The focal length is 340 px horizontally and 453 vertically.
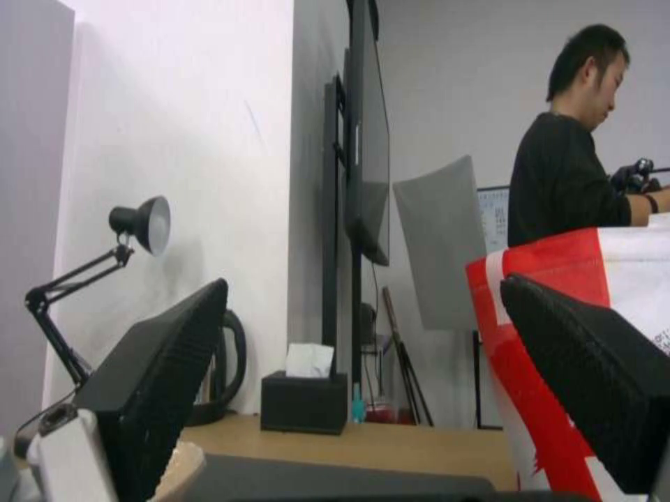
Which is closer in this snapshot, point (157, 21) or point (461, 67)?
point (157, 21)

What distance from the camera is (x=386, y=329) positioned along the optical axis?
10.048 feet

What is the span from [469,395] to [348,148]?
2.602m

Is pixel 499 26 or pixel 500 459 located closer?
pixel 500 459

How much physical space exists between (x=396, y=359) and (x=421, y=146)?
1545 mm

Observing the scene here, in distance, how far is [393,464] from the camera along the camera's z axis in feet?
2.132

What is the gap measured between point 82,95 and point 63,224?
1.158 ft

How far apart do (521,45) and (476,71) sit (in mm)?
424

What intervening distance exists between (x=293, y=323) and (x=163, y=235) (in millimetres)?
400

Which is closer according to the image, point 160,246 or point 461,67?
point 160,246

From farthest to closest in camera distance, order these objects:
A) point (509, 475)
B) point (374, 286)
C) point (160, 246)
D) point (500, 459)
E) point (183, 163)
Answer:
point (374, 286) > point (183, 163) > point (160, 246) > point (500, 459) > point (509, 475)

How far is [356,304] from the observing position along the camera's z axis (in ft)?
4.824

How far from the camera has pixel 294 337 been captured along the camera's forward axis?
100.8 centimetres

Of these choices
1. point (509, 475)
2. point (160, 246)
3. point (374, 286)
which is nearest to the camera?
point (509, 475)

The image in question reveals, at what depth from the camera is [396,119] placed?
341.0cm

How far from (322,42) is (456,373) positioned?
2.493 metres

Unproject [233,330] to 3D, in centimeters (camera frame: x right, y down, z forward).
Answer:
(-28.1, 16.0, 91.6)

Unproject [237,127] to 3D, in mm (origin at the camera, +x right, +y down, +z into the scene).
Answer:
(-311, -288, 1053)

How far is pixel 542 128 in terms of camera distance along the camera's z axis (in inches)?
44.18

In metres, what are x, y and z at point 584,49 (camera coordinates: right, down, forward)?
(0.822, -0.509, 1.132)

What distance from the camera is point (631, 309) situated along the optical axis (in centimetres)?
30.6

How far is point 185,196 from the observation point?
1.071 metres

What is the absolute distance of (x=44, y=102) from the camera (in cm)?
112.4
